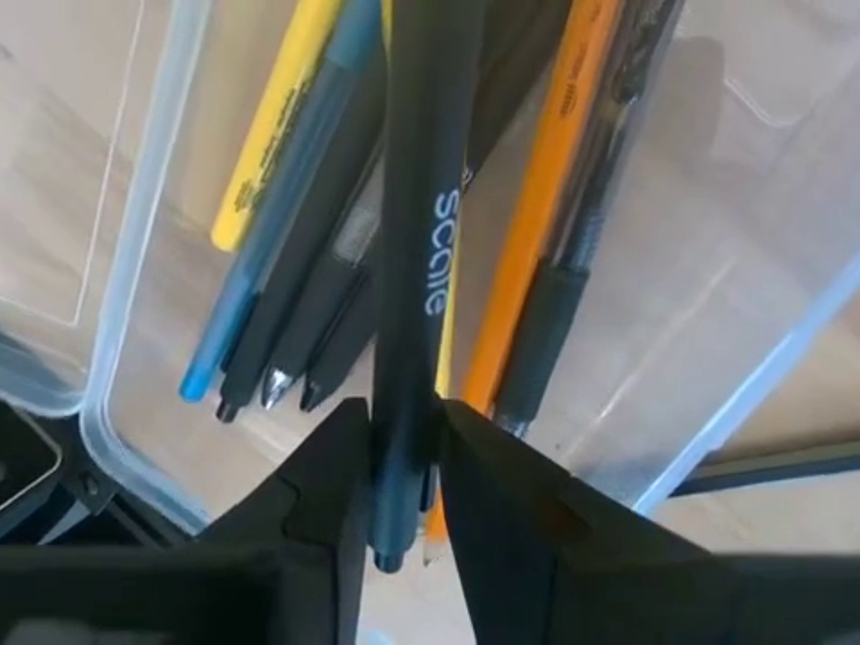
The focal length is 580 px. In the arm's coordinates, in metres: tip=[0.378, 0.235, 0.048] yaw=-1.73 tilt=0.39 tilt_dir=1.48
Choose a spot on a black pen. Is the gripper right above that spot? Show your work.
Black pen: at (563, 267)
Where the gripper would land: (406, 420)
Offset right in the image: about 0.023 m
Offset up in the image: about 0.025 m
Image right, in the arm's axes = (cos(yaw), sin(yaw)) = (cos(-1.73), sin(-1.73)) = (-0.159, -0.987)
Image up, in the arm's axes = (-sin(yaw), cos(yaw)) = (0.987, -0.159)
Move = offset right * image right + offset up * image up = 0.023 * (-0.159, -0.987) + 0.025 * (0.987, -0.159) = (0.021, -0.027) m
Goal = tip + move = (0.378, 0.235) + (0.021, -0.027) = (0.399, 0.208) m
Length of the move = sqrt(0.021^2 + (-0.027)^2) = 0.034 m
Lined up (within 0.02 m)? 0.034 >= 0.02, so no
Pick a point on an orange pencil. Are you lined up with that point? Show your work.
Orange pencil: at (513, 275)
Where the gripper would land: (406, 420)
Offset right in the image: about 0.014 m
Offset up in the image: about 0.022 m
Image right, in the arm's axes = (cos(yaw), sin(yaw)) = (cos(-1.73), sin(-1.73)) = (-0.159, -0.987)
Image up, in the arm's axes = (-sin(yaw), cos(yaw)) = (0.987, -0.159)
Move = offset right * image right + offset up * image up = 0.014 * (-0.159, -0.987) + 0.022 * (0.987, -0.159) = (0.019, -0.017) m
Goal = tip + move = (0.378, 0.235) + (0.019, -0.017) = (0.397, 0.218) m
Length of the move = sqrt(0.019^2 + (-0.017)^2) = 0.025 m
Lined up (within 0.02 m)? 0.025 >= 0.02, so no
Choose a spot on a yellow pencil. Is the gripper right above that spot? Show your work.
Yellow pencil: at (292, 56)
Where the gripper would land: (406, 420)
Offset right in the image: about -0.041 m
Offset up in the image: about 0.065 m
Image right, in the arm's axes = (cos(yaw), sin(yaw)) = (cos(-1.73), sin(-1.73)) = (-0.159, -0.987)
Image up, in the arm's axes = (-sin(yaw), cos(yaw)) = (0.987, -0.159)
Move = offset right * image right + offset up * image up = -0.041 * (-0.159, -0.987) + 0.065 * (0.987, -0.159) = (0.071, 0.030) m
Goal = tip + move = (0.378, 0.235) + (0.071, 0.030) = (0.449, 0.265) m
Length of the move = sqrt(0.071^2 + 0.030^2) = 0.077 m
Lined up (within 0.02 m)? 0.077 >= 0.02, so no
